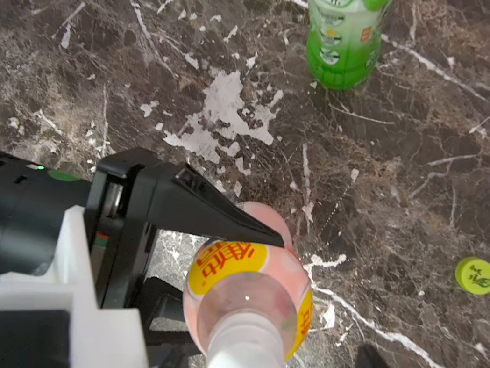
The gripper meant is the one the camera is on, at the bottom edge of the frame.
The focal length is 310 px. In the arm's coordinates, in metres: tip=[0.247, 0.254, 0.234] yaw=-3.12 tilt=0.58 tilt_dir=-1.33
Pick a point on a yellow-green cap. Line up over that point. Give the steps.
Yellow-green cap: pixel (474, 273)
Going straight down, the gripper lands at: (282, 331)
Offset right in the picture ≈ 0.155 m
Offset up in the picture ≈ -0.002 m
Picture right, in the arm's axes = (cos(yaw), sin(yaw)) = (cos(-3.12), sin(-3.12)) = (-1.000, -0.022)
Picture up, in the arm's axes = (-sin(yaw), cos(yaw)) = (0.022, -1.000)
Move = offset right × picture right + offset up × picture up = 0.155 × (-1.000, -0.022) + (-0.002) × (0.022, -1.000) = (-0.155, -0.001) m
New position = tip + move = (0.247, 0.254) + (-0.155, -0.001) = (0.092, 0.253) m
Distance to move = √((-0.155)² + (-0.001)²) = 0.155 m
Lined up before moving (within 0.02 m)? 0.155 ≥ 0.02, so no
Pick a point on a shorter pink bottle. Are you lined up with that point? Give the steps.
Shorter pink bottle: pixel (246, 288)
Going straight down, the gripper lands at: (282, 331)
Offset right in the picture ≈ -0.019 m
Offset up in the picture ≈ 0.011 m
Picture right, in the arm's axes = (cos(yaw), sin(yaw)) = (cos(-3.12), sin(-3.12)) = (-1.000, -0.022)
Picture up, in the arm's axes = (-sin(yaw), cos(yaw)) = (0.022, -1.000)
Move = offset right × picture right + offset up × picture up = -0.019 × (-1.000, -0.022) + 0.011 × (0.022, -1.000) = (0.019, -0.011) m
New position = tip + move = (0.247, 0.254) + (0.019, -0.011) = (0.266, 0.243) m
Distance to move = √(0.019² + (-0.011)²) = 0.022 m
Lined up (within 0.02 m)? 0.022 ≥ 0.02, so no
